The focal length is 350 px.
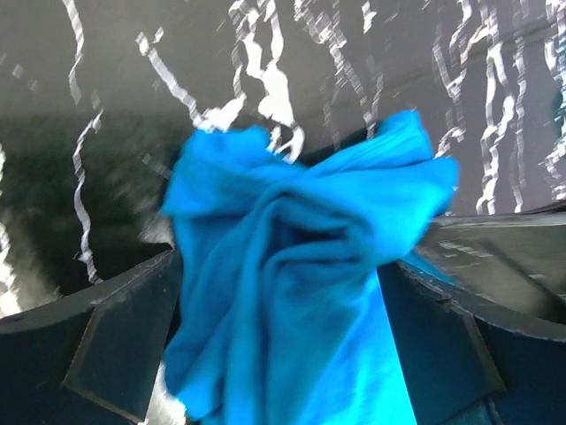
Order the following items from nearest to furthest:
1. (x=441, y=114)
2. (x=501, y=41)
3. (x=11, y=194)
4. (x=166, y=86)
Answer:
(x=11, y=194), (x=166, y=86), (x=441, y=114), (x=501, y=41)

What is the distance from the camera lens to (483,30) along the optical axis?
26.3 centimetres

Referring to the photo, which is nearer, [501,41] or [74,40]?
[74,40]

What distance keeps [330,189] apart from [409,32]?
150mm

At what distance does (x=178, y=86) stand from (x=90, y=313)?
0.110 metres

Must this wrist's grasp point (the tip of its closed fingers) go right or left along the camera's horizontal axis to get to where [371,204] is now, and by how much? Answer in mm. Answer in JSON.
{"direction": "right", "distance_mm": 38}

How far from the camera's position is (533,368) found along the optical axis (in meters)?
0.057

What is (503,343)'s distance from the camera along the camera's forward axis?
0.064m

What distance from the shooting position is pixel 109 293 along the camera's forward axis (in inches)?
3.60

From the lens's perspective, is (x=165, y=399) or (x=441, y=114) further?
(x=441, y=114)

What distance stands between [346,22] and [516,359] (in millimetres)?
194

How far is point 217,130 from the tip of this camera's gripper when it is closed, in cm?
6.8

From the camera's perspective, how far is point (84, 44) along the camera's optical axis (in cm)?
13.5

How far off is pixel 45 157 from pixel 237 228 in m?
0.079

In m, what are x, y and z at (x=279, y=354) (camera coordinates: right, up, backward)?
(-0.002, -0.053, -0.131)

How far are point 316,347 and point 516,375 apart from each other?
3.05 inches

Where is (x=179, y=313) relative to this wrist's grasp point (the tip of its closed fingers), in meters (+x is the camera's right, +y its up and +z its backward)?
(-0.044, -0.024, -0.002)

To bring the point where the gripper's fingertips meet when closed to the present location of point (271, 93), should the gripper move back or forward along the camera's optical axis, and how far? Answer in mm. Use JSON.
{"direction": "forward", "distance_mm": 28}

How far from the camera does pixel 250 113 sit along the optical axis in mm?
172

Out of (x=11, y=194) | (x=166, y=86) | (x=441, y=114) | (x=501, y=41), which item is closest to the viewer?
(x=11, y=194)

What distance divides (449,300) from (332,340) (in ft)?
0.177

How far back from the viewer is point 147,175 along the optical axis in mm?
149

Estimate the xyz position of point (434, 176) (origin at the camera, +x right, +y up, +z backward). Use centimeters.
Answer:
(7.2, 1.9, -16.6)

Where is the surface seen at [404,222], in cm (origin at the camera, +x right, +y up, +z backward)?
(5.0, -0.3, -14.4)

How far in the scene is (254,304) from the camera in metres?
0.137

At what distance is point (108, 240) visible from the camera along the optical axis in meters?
0.143
